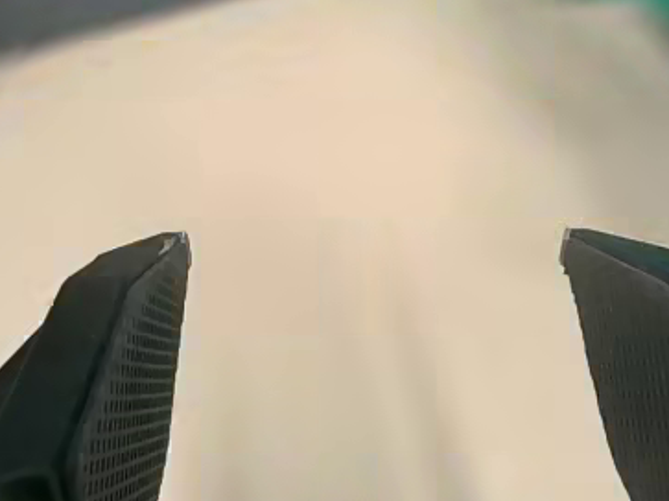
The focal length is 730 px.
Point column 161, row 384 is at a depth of 3.5 in.
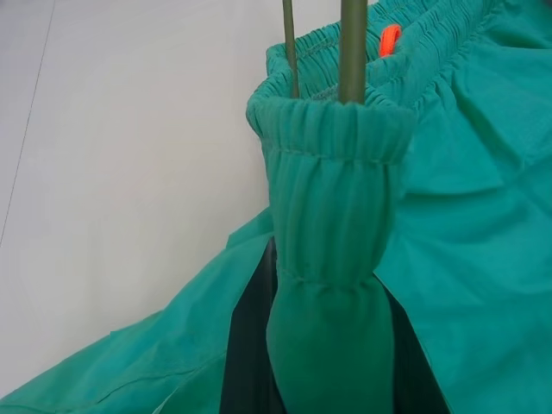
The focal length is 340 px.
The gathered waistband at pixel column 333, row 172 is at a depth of 2.2 in.
